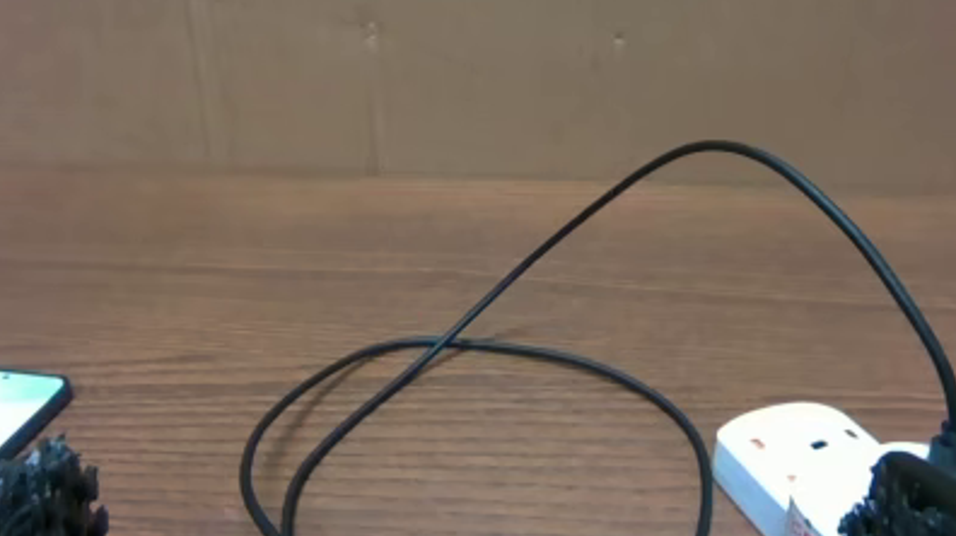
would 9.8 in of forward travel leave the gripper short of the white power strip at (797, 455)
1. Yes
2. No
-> 2
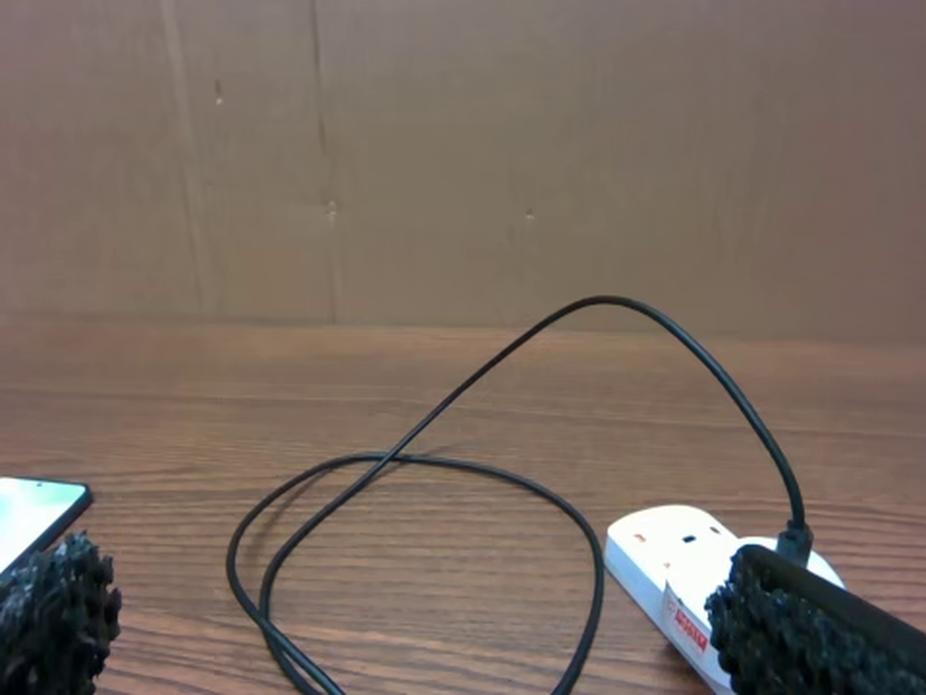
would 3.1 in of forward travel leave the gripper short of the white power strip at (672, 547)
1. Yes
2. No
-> 1
